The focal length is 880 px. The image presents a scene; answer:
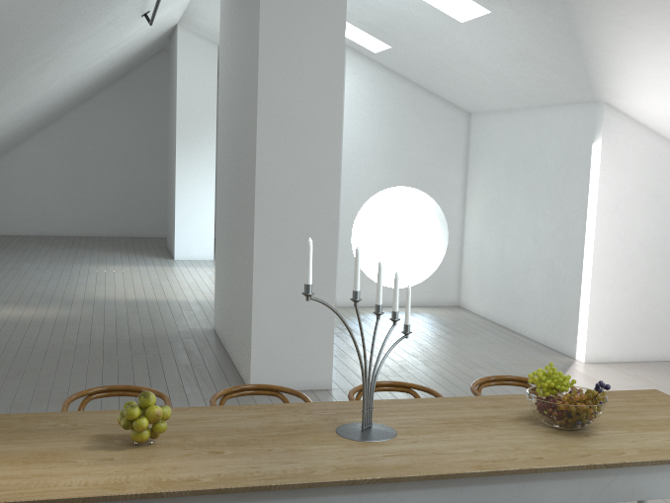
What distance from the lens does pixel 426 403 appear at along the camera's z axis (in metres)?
4.24

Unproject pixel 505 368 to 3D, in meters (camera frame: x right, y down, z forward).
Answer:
(1.66, 1.14, 8.45)

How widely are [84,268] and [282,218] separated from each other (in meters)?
8.06

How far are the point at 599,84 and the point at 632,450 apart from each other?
5.19 metres

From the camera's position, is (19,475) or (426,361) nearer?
(19,475)

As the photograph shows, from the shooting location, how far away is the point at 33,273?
13597mm

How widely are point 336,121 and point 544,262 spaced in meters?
3.57

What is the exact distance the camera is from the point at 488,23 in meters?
7.88

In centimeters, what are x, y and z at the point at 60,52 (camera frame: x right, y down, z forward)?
(-293, -212, 953)

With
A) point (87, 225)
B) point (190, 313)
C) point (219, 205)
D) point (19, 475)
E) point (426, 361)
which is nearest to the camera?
point (19, 475)

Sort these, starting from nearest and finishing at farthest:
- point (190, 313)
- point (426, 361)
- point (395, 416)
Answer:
1. point (395, 416)
2. point (426, 361)
3. point (190, 313)

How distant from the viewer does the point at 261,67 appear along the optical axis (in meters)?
7.01

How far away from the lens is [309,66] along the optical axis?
23.3ft

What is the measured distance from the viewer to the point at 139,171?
19.6 metres

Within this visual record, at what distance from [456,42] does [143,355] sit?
4396mm

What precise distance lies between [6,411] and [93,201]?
43.8ft

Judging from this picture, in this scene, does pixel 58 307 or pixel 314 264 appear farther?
pixel 58 307

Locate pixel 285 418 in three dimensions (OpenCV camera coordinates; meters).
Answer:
(-0.22, 0.75, 3.92)

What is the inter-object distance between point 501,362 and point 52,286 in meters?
6.78

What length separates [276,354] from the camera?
7.31 m

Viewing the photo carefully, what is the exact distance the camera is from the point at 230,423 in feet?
12.5

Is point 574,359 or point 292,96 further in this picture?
point 574,359

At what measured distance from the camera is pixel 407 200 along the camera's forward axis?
18933 millimetres
